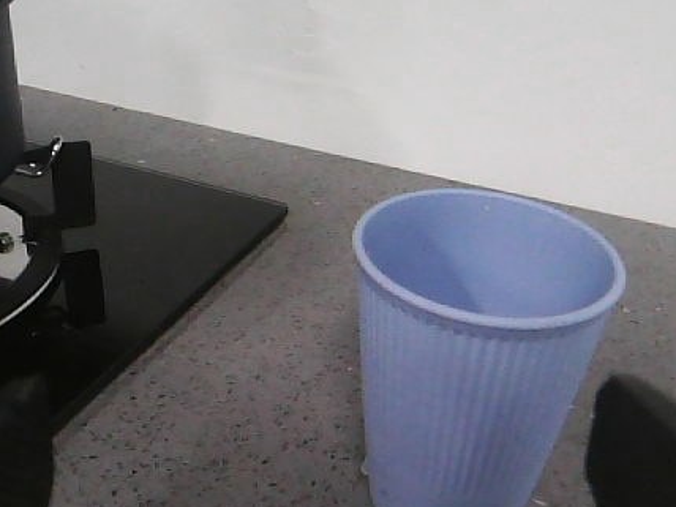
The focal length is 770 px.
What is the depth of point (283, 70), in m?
0.563
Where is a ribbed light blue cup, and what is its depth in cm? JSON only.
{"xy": [490, 292], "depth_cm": 28.6}
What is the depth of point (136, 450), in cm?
30.4
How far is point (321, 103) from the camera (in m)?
0.564
